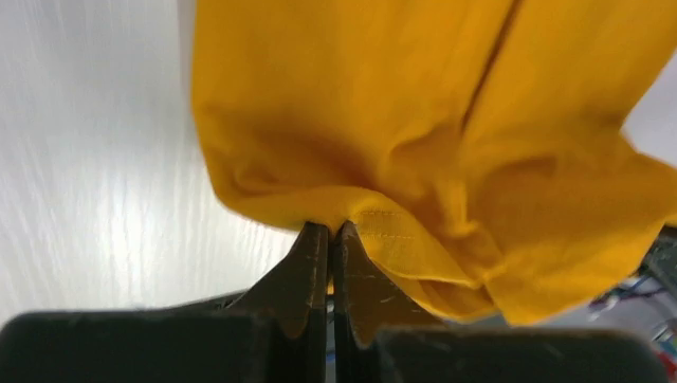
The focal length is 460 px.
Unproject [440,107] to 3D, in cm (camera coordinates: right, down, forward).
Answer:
(4.1, -3.4, 18.4)

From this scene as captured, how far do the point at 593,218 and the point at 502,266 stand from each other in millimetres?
45

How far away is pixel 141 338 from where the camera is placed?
0.033 m

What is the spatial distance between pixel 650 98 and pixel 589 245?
116 millimetres

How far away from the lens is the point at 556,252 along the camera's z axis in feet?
0.645

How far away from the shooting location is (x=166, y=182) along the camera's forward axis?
0.510 feet

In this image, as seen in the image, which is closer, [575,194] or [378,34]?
[378,34]

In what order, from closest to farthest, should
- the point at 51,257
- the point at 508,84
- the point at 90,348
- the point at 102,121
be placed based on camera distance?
the point at 90,348, the point at 102,121, the point at 51,257, the point at 508,84

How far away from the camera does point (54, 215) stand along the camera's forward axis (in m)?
0.146

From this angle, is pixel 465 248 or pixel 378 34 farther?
pixel 465 248

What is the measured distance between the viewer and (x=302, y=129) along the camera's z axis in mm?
161

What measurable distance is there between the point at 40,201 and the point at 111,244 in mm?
31

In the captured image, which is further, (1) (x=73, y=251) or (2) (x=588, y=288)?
(2) (x=588, y=288)

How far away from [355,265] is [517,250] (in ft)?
0.392

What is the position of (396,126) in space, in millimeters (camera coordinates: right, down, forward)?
(22, -26, 178)

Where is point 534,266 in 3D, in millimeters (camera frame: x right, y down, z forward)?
(84, 32, 198)

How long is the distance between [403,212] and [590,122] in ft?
0.433

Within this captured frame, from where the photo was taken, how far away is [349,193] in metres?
0.146

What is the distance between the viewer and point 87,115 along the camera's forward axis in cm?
12.8

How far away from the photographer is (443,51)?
165 millimetres

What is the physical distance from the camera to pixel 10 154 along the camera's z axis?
0.126m

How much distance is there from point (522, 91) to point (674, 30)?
0.087 m

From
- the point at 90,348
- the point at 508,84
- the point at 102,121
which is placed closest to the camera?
the point at 90,348
